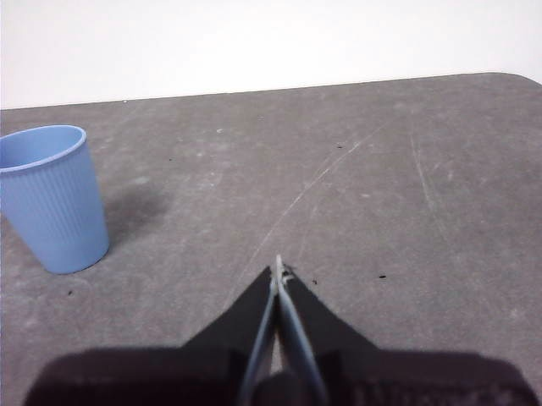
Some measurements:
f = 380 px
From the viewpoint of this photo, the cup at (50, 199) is 28.1 cm away.
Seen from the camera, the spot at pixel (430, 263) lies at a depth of 30.2 cm.
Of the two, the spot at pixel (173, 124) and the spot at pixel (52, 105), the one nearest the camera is the spot at pixel (173, 124).
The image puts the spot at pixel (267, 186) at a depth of 42.0 cm.
